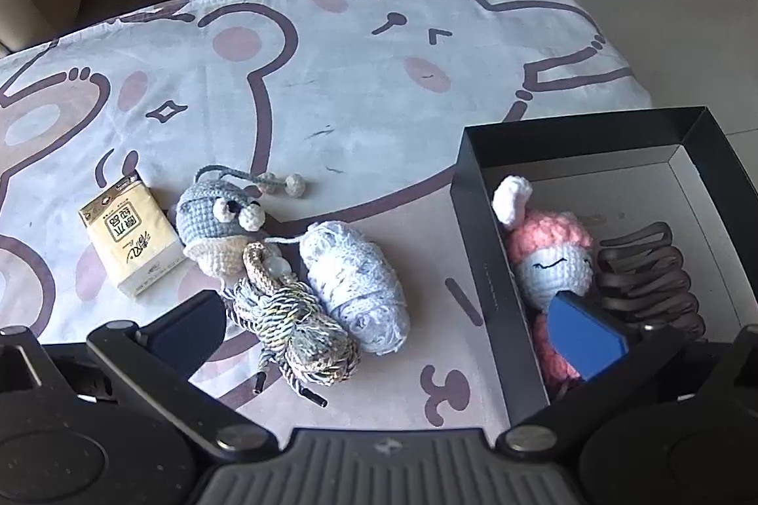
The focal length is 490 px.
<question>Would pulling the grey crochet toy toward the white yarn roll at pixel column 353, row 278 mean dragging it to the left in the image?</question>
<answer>no</answer>
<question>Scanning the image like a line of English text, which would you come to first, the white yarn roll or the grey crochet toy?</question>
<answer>the grey crochet toy</answer>
